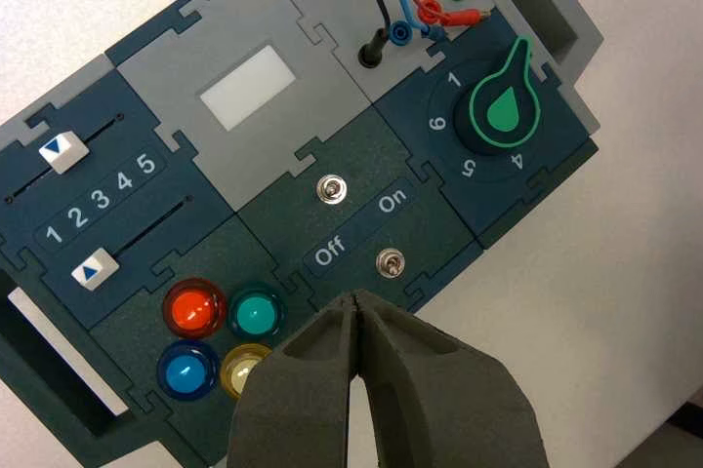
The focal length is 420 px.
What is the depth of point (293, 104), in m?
0.229
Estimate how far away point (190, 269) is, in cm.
22.1
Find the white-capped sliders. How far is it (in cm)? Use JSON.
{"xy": [64, 152], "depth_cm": 20.4}
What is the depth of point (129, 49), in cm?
21.6
